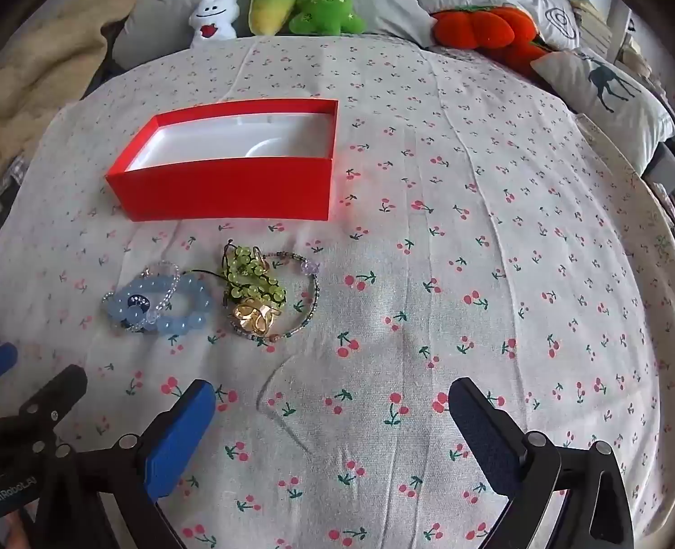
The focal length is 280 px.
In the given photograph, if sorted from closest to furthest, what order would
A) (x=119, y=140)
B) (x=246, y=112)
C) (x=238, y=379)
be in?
1. (x=238, y=379)
2. (x=246, y=112)
3. (x=119, y=140)

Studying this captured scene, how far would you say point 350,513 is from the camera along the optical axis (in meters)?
0.099

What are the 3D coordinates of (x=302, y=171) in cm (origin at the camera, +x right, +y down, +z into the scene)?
(-2.1, -6.3, 16.2)

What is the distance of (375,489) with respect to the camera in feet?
0.346

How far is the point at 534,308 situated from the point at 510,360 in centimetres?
5.0

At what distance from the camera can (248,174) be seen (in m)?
0.163

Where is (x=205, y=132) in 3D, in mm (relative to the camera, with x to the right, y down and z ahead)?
(-114, -127, 203)

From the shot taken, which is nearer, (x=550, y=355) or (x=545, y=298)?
(x=550, y=355)

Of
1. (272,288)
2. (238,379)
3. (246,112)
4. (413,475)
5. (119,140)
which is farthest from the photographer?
(119,140)

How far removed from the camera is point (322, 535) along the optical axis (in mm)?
92

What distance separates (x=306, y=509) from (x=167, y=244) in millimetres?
198

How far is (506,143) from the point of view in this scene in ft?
0.938

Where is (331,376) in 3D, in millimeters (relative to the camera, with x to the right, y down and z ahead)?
(-3, 53, 140)

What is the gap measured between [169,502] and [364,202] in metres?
0.238

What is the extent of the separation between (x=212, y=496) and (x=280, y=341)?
9.6cm

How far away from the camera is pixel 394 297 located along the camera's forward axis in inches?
6.59

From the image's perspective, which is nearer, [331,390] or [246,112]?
[331,390]

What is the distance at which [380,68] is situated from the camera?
32.8cm

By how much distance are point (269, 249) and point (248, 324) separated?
5.6 centimetres

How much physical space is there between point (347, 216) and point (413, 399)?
0.132 m

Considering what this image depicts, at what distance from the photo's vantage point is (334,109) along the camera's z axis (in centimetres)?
20.2

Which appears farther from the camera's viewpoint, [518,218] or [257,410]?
[518,218]

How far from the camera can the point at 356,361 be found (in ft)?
0.478
